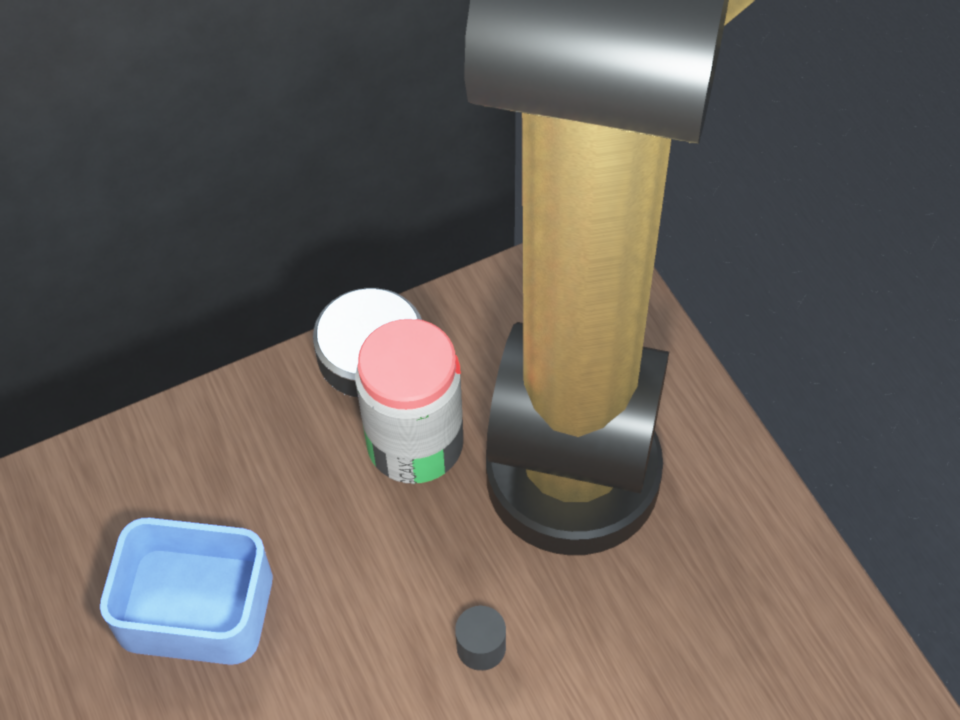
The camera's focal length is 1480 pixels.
Given 2000 mm, is the tray at pixel 187,591 nearer the camera than that?
A. Yes
B. No
A.
Depth reading at the surface at 461,27?
A. 1276 mm
B. 2934 mm
C. 1935 mm
D. 4448 mm
A.
Find the distance between the surface at 573,205 and the camera.
A. 1100 mm
B. 741 mm
B.
Distance of the cylinder at pixel 480,638 from camera < 500 mm?
A. No
B. Yes
A.
how far the cylinder at pixel 480,638 from the surface at 869,471
A. 926 mm
B. 287 mm
C. 160 mm
D. 516 mm
A.
